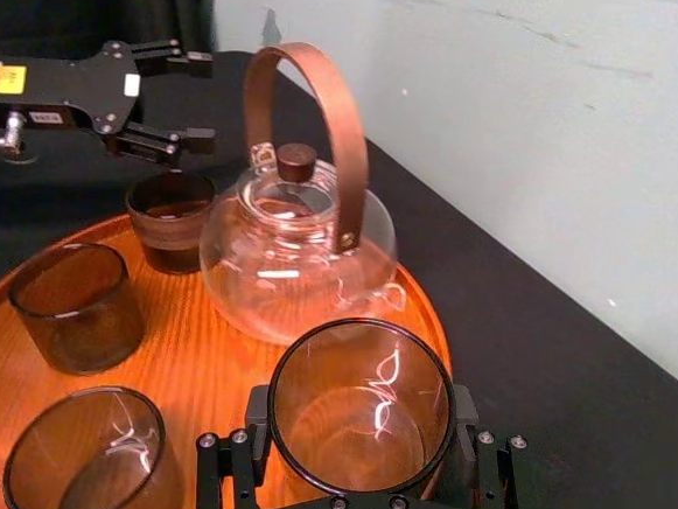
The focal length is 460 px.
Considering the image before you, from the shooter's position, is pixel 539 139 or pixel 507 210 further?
pixel 507 210

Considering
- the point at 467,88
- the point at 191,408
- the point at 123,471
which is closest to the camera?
the point at 123,471

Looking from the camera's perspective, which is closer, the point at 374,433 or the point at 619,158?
the point at 374,433

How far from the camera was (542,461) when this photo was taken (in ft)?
0.899

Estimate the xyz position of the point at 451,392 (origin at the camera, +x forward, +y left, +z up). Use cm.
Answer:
(16.9, -4.2, -5.1)

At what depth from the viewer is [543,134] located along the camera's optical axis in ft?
1.185

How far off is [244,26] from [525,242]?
0.655 m

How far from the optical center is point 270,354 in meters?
0.323

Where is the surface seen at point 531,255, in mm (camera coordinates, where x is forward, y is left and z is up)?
(409, -173, -1)

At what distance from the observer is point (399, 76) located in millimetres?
490

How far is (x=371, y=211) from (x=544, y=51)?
17.7 centimetres

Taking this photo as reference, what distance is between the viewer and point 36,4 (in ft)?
2.566

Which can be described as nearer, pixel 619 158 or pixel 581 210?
pixel 619 158

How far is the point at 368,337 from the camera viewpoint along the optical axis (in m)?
0.189

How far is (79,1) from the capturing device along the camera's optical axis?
2.694ft

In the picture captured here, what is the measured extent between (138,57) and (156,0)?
0.643m

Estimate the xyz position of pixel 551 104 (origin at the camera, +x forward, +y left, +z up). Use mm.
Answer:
(346, -161, 114)

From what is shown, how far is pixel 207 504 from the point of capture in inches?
5.34

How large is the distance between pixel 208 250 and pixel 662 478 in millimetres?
321

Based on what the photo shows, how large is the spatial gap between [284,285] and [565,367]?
0.211 m

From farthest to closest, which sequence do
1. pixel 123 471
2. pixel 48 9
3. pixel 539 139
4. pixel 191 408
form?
1. pixel 48 9
2. pixel 539 139
3. pixel 191 408
4. pixel 123 471

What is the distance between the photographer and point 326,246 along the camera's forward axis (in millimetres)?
284

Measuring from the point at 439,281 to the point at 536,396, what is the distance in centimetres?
11.9
